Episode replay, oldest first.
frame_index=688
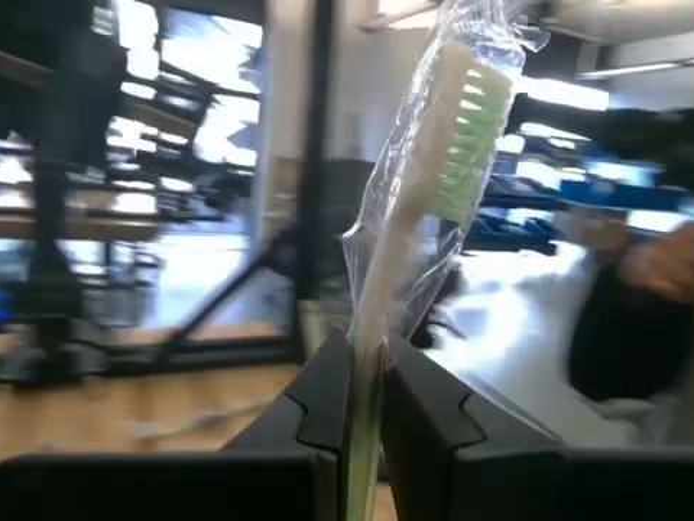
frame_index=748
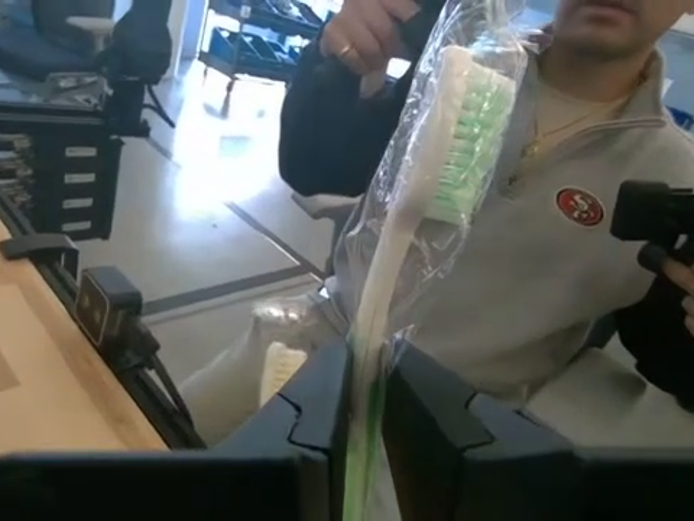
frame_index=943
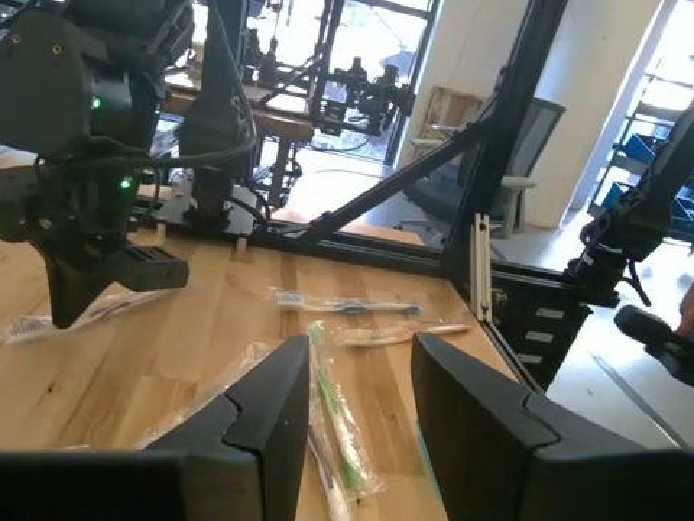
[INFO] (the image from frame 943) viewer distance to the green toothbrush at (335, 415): 37 cm.
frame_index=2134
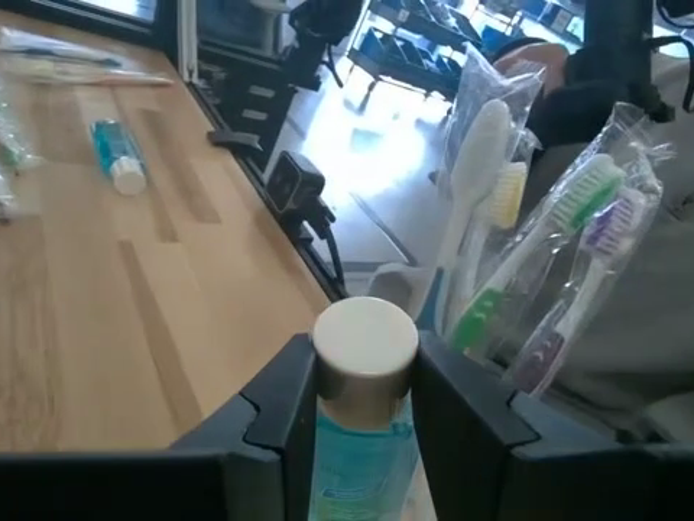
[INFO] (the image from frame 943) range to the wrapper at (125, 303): 45 cm.
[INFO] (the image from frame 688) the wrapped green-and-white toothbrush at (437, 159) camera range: 10 cm.
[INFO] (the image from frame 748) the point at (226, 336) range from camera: 164 cm.
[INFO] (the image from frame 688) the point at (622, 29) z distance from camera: 487 cm.
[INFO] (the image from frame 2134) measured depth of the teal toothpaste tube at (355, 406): 9 cm.
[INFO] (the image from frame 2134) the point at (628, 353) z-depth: 71 cm.
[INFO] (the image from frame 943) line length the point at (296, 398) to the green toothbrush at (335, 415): 31 cm.
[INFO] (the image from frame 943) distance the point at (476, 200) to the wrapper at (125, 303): 46 cm.
